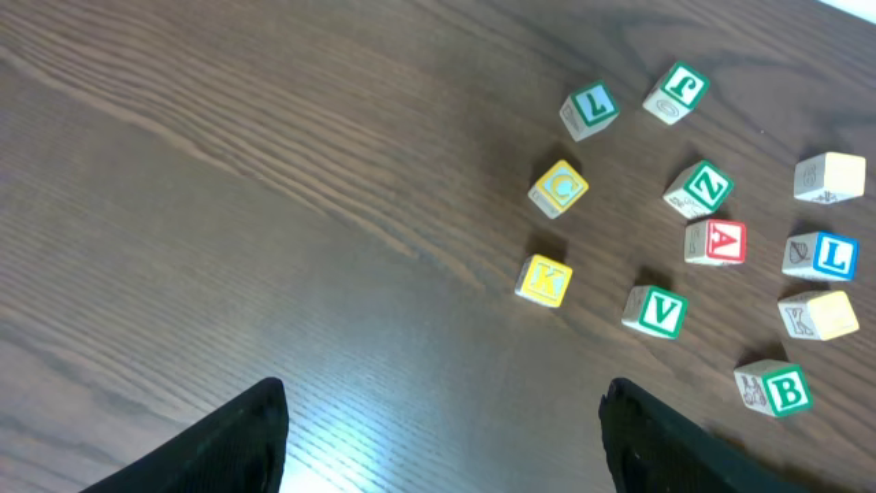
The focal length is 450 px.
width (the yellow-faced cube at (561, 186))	38 mm
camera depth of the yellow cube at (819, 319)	318 mm
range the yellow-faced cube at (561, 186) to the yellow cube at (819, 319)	209 mm
